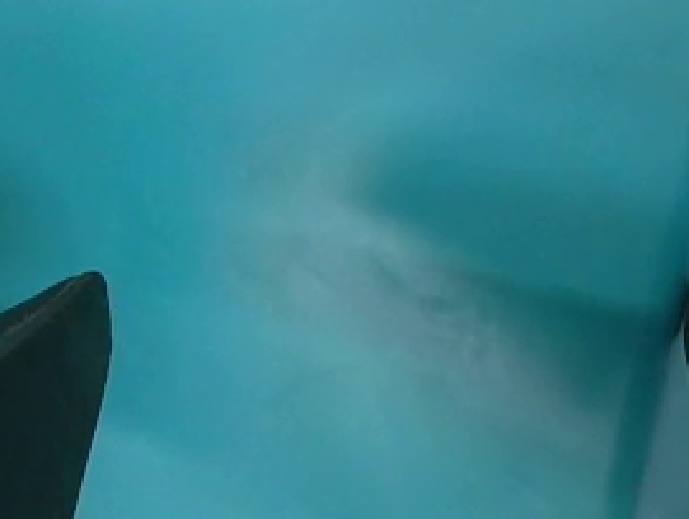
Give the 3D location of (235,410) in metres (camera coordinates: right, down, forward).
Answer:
(-0.021, 0.029, 0.196)

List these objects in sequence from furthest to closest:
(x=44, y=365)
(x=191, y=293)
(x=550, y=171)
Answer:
(x=191, y=293) > (x=550, y=171) > (x=44, y=365)

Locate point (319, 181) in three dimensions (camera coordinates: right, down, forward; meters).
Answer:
(-0.004, -0.013, 0.171)

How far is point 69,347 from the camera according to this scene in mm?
135

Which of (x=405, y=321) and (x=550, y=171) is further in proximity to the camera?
(x=405, y=321)

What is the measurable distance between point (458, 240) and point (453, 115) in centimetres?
2.0

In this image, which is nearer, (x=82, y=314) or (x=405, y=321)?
(x=82, y=314)

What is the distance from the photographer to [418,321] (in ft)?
0.55

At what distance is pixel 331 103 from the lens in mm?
166

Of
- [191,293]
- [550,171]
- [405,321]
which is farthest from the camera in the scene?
[191,293]

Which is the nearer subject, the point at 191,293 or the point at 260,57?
the point at 260,57

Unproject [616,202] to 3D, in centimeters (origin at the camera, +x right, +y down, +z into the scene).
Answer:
(4.0, -0.8, 14.5)

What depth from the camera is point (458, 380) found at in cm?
16.7

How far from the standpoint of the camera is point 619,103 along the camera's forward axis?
141 mm

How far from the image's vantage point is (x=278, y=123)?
173 millimetres

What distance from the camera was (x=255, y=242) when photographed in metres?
0.18

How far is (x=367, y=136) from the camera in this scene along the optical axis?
0.16 meters

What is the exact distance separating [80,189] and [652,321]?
0.12m

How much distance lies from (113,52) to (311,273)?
0.06 meters

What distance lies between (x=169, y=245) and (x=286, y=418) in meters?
0.04

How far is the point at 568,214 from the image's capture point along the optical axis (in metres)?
0.15

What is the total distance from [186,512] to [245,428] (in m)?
0.03

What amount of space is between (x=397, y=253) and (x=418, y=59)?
0.106 feet
